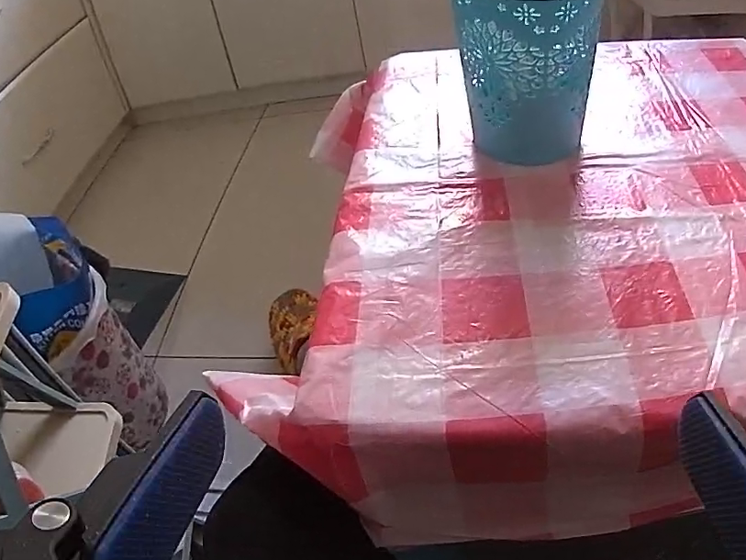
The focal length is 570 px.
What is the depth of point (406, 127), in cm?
54.4
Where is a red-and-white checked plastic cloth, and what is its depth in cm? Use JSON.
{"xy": [516, 330], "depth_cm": 35.3}
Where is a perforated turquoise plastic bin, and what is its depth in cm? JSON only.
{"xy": [526, 49], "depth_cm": 40.4}
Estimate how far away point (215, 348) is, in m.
0.907
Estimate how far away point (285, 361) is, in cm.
78.7
